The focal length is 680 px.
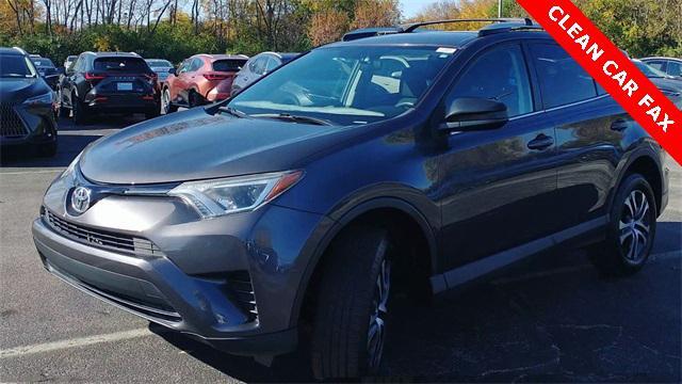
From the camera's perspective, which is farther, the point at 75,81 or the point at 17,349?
the point at 75,81

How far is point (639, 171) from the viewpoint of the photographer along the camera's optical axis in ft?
16.7

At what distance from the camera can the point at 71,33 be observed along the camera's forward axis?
47.1 metres

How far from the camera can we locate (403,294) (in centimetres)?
368

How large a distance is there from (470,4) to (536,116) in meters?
75.9

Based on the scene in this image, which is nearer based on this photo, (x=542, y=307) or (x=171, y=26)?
(x=542, y=307)

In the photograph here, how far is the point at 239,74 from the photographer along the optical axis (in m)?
14.5

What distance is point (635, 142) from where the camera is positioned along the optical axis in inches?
189

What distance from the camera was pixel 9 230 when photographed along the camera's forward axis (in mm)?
5805

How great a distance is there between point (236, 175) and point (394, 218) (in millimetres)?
830

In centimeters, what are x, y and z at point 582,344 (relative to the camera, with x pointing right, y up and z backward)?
(135, -85, -379)

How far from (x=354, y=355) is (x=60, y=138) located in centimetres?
1104

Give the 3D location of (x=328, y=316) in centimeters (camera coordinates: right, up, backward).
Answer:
(-5, -53, -288)

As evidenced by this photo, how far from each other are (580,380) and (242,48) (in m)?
46.1

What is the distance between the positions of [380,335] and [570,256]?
288 centimetres

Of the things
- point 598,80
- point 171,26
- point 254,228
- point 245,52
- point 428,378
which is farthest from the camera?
point 171,26

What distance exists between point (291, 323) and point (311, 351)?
0.76 ft

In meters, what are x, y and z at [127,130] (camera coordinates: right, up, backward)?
(-1.22, 0.35, -3.89)

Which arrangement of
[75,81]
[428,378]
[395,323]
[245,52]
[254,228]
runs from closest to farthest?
[254,228] → [428,378] → [395,323] → [75,81] → [245,52]

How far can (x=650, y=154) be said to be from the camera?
16.4 ft

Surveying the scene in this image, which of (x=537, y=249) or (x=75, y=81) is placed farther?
(x=75, y=81)

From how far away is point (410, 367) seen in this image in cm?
346

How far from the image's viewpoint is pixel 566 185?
13.8ft
